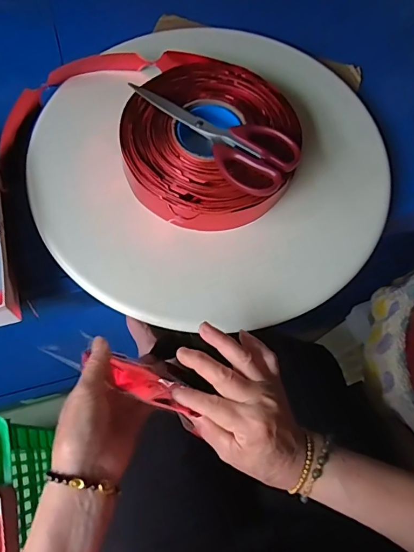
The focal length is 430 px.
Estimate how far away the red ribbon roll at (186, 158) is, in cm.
46.8
